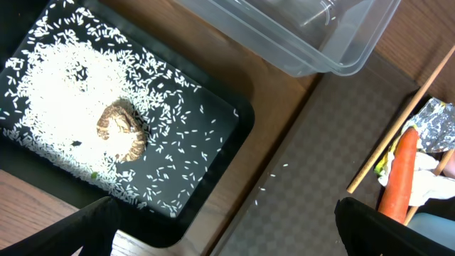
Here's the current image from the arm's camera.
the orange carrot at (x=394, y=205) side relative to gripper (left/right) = Right
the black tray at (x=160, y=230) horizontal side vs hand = Left
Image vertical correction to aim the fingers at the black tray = Down
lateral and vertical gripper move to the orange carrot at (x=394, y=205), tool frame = 0.22 m right, 0.15 m down
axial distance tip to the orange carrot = 0.16 m
